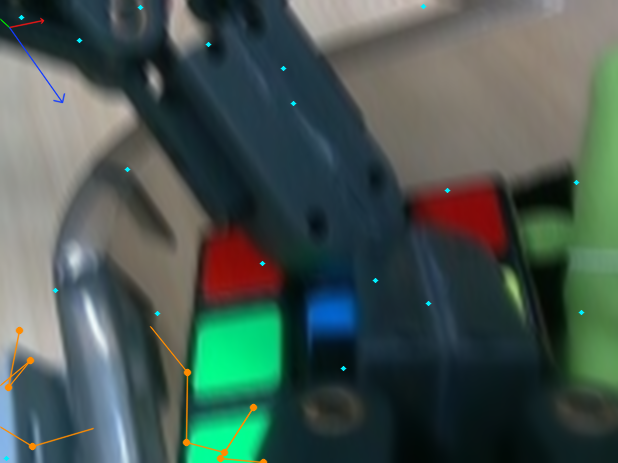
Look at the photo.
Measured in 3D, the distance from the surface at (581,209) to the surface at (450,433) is 6.1 cm.
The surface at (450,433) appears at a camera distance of 7.7 cm.
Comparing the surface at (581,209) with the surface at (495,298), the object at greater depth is the surface at (581,209).
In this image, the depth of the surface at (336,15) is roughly 35.2 cm.
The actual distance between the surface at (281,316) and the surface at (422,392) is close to 2.9 cm.
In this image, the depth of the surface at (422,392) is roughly 7.5 cm.
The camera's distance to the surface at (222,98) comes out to 11.1 cm.
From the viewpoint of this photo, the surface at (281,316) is 9.9 cm away.
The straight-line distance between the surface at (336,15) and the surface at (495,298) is 29.1 cm.
